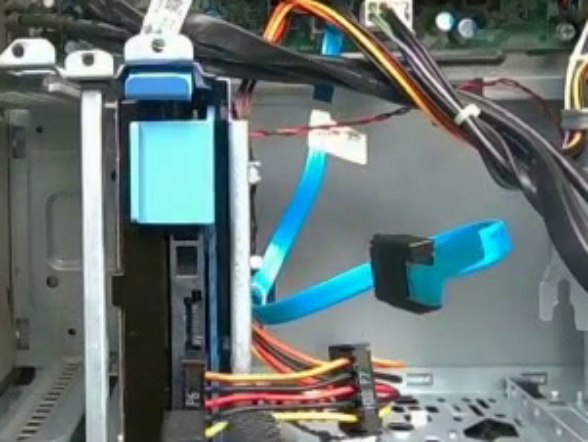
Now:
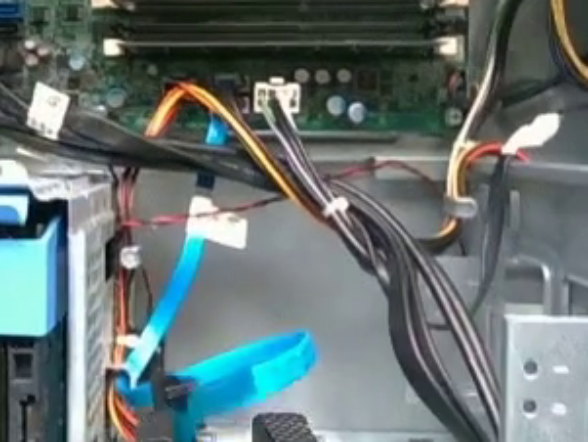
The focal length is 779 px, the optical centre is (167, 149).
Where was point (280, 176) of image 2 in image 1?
[408, 83]
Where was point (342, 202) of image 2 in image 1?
[474, 109]
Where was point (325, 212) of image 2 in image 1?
[457, 119]
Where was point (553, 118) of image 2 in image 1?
out of view
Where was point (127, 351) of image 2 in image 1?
[251, 272]
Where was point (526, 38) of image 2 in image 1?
out of view
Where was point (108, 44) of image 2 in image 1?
out of view
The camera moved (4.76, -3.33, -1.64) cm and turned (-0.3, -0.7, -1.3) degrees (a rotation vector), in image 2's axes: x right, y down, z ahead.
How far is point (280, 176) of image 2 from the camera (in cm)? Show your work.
Same point in image 1: (408, 83)
Lens distortion: small
Corrected for the turn = (408, 83) rotated by (0.3, 0.7, 1.3) degrees = (420, 84)
Parallax in x = 420 - 280 = 140 px
Pixels from centre = 420 - 167 = 253 px
Depth = (focal length × move right - pixels from centre × move ahead) / parallax = (779 × 4.76 - 253 × (-1.64)) / 140 = (3708.04 - (-414.92)) / 140 = 4122.96 / 140 = 29.4 cm
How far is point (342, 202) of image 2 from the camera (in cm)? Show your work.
Same point in image 1: (474, 109)
Lens distortion: small
Corrected for the turn = (474, 109) rotated by (0.3, 0.7, 1.3) degrees = (486, 112)
Parallax in x = 486 - 342 = 144 px
Pixels from centre = 486 - 167 = 319 px
Depth = (focal length × move right - pixels from centre × move ahead) / parallax = (779 × 4.76 - 319 × (-1.64)) / 144 = (3708.04 - (-523.16)) / 144 = 4231.2 / 144 = 29.4 cm
